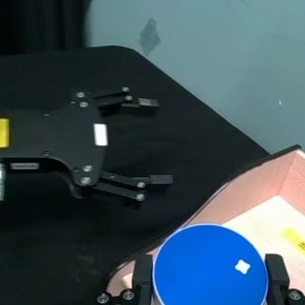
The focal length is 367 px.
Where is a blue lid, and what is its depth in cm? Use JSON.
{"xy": [210, 274], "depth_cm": 14.9}
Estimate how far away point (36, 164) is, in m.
0.270
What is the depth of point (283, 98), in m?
0.521
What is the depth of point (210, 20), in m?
0.592
